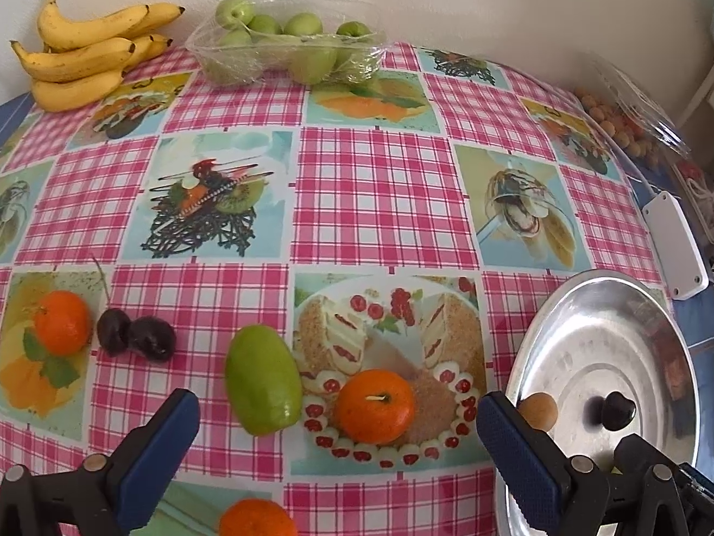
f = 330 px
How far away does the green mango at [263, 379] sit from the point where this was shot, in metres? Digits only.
0.142
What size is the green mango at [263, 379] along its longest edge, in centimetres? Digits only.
5.2
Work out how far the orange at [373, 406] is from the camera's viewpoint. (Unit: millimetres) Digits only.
142
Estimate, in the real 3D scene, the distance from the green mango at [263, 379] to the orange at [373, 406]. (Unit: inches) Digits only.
2.0
